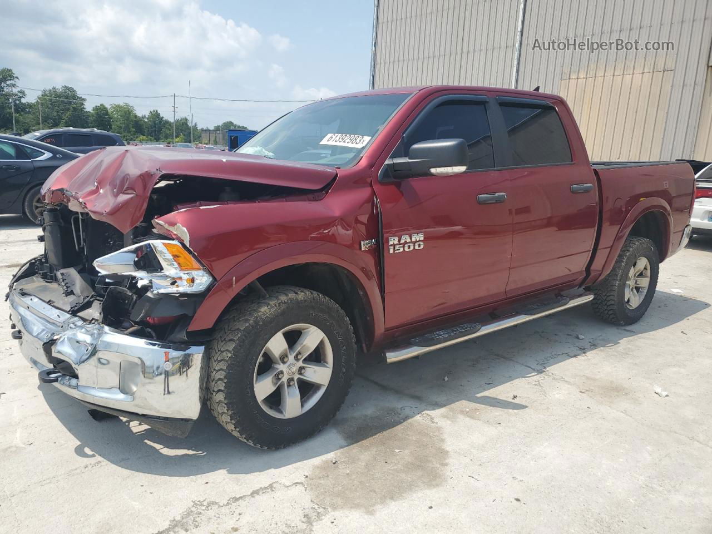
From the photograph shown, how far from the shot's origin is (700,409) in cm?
339

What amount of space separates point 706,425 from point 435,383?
1639 mm

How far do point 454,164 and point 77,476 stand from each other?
242 centimetres

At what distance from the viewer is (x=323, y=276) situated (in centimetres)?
303

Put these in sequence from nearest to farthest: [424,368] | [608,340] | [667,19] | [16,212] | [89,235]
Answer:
[89,235], [424,368], [608,340], [16,212], [667,19]

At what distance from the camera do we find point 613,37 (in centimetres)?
1274

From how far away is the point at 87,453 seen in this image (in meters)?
2.70

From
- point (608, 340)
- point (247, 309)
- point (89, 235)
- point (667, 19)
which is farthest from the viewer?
point (667, 19)

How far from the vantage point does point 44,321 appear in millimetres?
2729

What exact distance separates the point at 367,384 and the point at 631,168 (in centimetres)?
303

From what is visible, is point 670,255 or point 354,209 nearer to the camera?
point 354,209

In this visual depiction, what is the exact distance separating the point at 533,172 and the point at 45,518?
11.4 ft

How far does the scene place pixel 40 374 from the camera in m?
2.47

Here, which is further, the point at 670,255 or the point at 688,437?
the point at 670,255

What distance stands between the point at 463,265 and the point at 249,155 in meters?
1.49

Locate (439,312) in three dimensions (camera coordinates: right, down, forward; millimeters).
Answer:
(523, 285, 3332)

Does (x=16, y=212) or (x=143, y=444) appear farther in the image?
(x=16, y=212)

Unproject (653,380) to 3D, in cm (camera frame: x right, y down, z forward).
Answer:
(214, 82, 381)

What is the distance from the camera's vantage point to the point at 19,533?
212cm

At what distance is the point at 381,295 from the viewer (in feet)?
9.71

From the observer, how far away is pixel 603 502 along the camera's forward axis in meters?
2.44

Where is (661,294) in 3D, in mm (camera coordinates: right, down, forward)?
(3616, 326, 6266)

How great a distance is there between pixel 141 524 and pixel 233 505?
38 cm
